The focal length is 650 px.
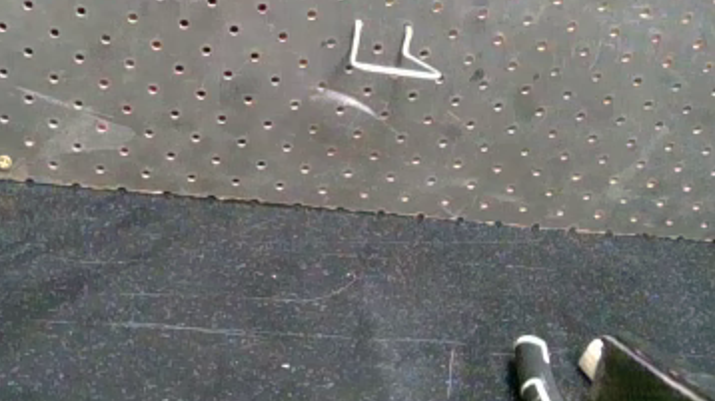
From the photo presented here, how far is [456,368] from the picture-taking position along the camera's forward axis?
0.319 m

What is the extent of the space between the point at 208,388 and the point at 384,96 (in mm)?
181

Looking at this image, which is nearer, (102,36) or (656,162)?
(102,36)

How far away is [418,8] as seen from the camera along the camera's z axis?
0.339m

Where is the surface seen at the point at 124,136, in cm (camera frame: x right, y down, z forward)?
(-12.9, -3.5, 34.3)

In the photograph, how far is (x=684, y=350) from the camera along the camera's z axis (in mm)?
373

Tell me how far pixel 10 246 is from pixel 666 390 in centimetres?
30.2

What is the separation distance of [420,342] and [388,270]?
4.9 cm

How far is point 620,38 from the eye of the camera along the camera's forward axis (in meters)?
0.373

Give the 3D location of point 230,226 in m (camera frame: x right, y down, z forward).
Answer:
(-0.071, 0.014, 0.356)

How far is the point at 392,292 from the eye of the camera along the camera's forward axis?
34.8 centimetres

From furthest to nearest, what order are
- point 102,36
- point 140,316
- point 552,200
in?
point 552,200 → point 102,36 → point 140,316

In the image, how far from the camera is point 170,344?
0.283m

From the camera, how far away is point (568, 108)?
0.391m

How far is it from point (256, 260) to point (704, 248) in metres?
0.301

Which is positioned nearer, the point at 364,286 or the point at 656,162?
the point at 364,286

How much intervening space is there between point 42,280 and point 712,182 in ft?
1.314

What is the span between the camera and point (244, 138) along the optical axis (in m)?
0.359

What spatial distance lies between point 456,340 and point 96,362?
17.0 cm

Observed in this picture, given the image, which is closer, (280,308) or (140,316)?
(140,316)

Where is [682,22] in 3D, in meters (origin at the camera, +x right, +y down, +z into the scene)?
(0.176, -0.098, 0.375)

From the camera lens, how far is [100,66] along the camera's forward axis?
31.9cm

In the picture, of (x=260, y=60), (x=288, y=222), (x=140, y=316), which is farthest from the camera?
(x=288, y=222)
